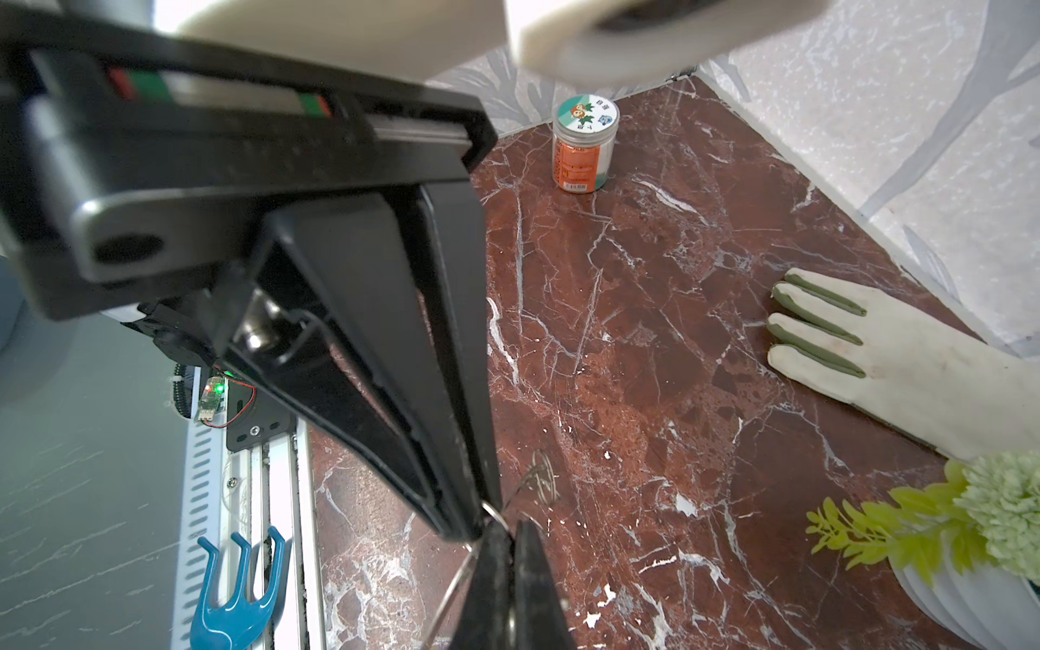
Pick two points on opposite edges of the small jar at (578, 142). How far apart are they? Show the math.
Real size ~ 7.8 cm
Endpoints: (553, 137), (612, 150)
Size in the image = sqrt((612 - 553)**2 + (150 - 137)**2) = 60 px
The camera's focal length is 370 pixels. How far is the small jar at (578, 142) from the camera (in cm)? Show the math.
Depth = focal length * real size / size in the image = 370 * 7.8 / 60 = 48.1 cm
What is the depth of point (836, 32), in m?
0.463
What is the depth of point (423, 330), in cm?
7.8
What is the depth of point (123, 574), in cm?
34.6
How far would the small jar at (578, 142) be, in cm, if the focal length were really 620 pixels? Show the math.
Depth = focal length * real size / size in the image = 620 * 7.8 / 60 = 80.6 cm
